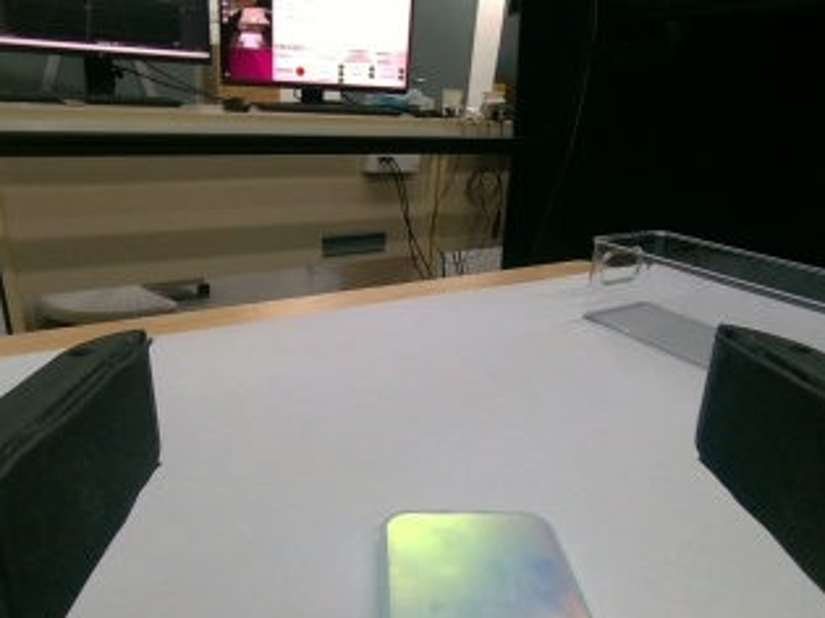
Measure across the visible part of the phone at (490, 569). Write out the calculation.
True span ≈ 7.5 cm
Edges: (386, 569), (569, 569)
Span in the image = 569 − 386 = 183 px
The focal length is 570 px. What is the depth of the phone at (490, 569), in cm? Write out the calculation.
Depth = focal length × true span ÷ span in the image = 570 × 7.5 ÷ 183 = 23.4 cm
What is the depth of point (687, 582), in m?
0.229
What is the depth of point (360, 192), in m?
1.616
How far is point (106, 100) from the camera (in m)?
1.439
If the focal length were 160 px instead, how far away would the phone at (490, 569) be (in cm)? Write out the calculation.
Depth = focal length × true span ÷ span in the image = 160 × 7.5 ÷ 183 = 6.6 cm
